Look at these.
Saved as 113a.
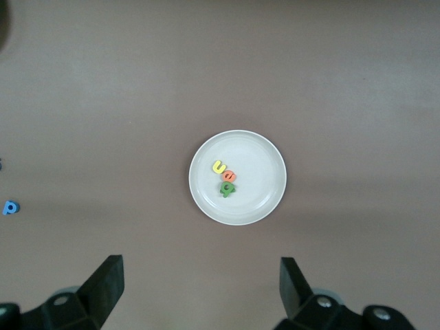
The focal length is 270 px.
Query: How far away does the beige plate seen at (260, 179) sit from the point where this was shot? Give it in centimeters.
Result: About 55.9 cm.
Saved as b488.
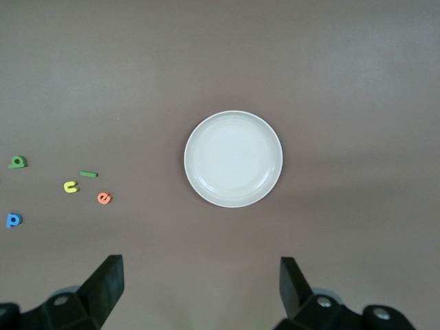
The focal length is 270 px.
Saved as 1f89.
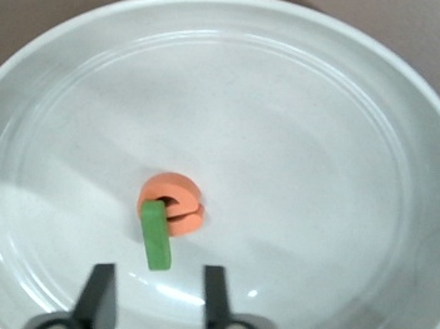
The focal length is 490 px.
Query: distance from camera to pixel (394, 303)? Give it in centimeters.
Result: About 20.9 cm.
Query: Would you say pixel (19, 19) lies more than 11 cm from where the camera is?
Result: Yes.
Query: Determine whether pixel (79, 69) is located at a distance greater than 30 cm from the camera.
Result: No.
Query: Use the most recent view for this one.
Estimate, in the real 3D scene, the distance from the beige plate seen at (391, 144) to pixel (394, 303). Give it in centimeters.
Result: About 7.3 cm.
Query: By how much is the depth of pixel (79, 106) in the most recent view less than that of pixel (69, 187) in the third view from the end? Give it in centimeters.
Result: 39.5 cm.
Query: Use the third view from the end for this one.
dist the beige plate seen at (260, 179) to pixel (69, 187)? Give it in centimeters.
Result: About 41.1 cm.
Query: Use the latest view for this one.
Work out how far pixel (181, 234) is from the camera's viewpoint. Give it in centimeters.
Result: About 19.8 cm.
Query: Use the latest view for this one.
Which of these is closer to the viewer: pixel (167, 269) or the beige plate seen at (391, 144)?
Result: The beige plate seen at (391, 144).
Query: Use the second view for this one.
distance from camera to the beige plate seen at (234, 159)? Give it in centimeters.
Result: About 55.4 cm.
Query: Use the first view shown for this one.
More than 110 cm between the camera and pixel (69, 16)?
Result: No.
